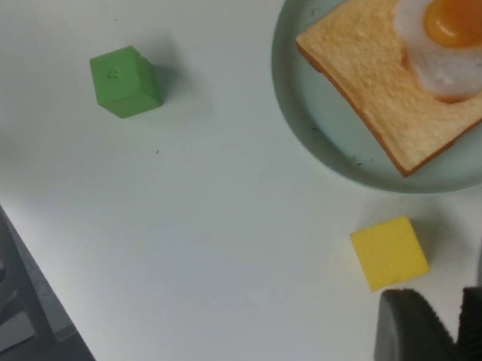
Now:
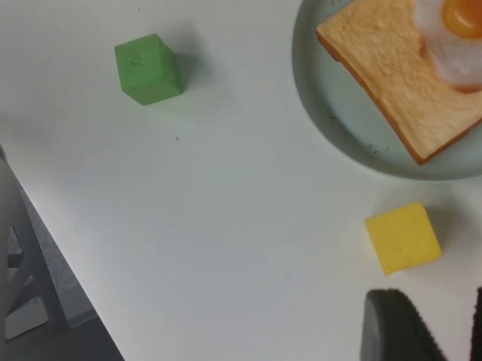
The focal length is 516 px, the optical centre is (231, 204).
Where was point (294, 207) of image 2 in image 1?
[277, 221]
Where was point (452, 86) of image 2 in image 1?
[436, 96]
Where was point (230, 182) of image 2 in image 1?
[212, 196]
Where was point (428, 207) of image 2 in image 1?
[414, 220]
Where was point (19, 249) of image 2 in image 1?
[0, 264]
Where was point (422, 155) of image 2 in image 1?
[407, 168]
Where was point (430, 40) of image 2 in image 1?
[412, 50]
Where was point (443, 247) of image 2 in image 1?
[430, 262]
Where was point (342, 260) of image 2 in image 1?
[327, 276]
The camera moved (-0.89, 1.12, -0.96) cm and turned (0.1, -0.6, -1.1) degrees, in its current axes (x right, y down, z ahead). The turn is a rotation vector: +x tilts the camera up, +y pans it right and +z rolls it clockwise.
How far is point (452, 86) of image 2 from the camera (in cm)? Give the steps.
Match in image 1: (436, 96)
Lens distortion: small
Without the rotation = (436, 96) rotated by (-0.1, 0.6, 1.1) degrees = (444, 101)
Parallax in y = 101 - 86 = 15 px
Pixels from centre = 101 - 204 = -103 px
Depth = (focal length · move down - pixels from centre · move ahead) / parallax = (516 · 1.12 - (-103) · (-0.96)) / 15 = (577.92 - 98.88) / 15 = 479.04 / 15 = 31.9 cm
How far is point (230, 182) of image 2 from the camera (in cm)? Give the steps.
Match in image 1: (212, 196)
Lens distortion: small
Without the rotation = (212, 196) rotated by (-0.1, 0.6, 1.1) degrees = (218, 197)
Parallax in y = 197 - 182 = 15 px
Pixels from centre = 197 - 204 = -7 px
Depth = (focal length · move down - pixels from centre · move ahead) / parallax = (516 · 1.12 - (-7) · (-0.96)) / 15 = (577.92 - 6.72) / 15 = 571.2 / 15 = 38.1 cm
